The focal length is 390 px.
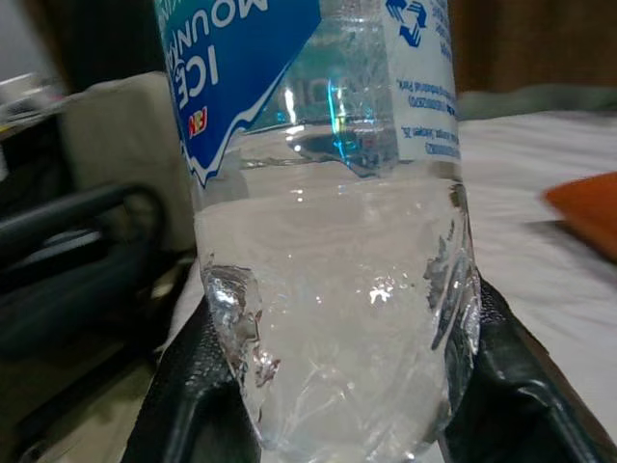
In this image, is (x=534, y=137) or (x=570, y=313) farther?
(x=534, y=137)

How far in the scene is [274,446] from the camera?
63 millimetres

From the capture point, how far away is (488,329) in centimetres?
6.7

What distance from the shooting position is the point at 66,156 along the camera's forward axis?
93.7cm

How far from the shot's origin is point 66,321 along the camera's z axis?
2.540 ft

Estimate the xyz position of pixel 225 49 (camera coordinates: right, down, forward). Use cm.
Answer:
(-1.4, -2.9, 6.3)

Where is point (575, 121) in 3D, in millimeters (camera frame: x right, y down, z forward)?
(666, -277, 988)

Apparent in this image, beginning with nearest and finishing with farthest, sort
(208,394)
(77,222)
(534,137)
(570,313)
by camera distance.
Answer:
(208,394), (570,313), (77,222), (534,137)

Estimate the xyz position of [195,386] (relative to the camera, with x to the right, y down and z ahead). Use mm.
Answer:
(-18, 24, 61)

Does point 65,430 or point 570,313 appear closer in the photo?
point 570,313

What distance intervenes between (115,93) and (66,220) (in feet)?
0.866

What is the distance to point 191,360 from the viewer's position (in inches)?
2.48

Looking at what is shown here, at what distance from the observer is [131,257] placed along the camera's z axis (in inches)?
31.93

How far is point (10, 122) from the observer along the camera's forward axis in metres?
0.945

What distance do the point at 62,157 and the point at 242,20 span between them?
1057mm

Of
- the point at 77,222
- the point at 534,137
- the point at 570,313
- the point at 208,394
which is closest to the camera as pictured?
the point at 208,394

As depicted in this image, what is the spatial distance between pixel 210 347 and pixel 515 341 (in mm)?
50

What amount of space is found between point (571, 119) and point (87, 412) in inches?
53.87

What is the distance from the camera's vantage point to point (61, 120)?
0.886 meters

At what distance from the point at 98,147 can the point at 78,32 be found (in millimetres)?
275

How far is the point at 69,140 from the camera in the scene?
2.941ft

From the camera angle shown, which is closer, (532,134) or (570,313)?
(570,313)

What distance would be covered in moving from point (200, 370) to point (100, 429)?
0.986m
